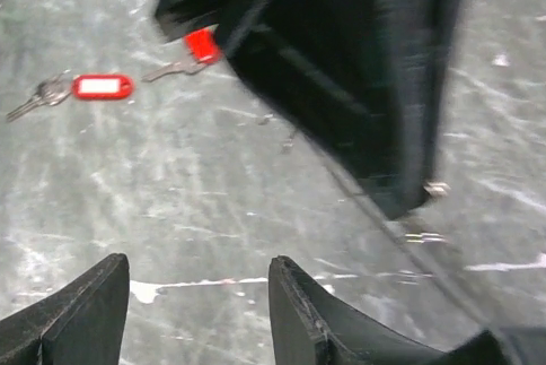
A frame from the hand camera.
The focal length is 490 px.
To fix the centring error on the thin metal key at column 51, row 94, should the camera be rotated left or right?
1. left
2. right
1.
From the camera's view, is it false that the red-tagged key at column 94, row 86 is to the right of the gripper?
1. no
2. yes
2.
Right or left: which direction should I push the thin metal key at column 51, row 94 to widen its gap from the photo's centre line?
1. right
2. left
2.
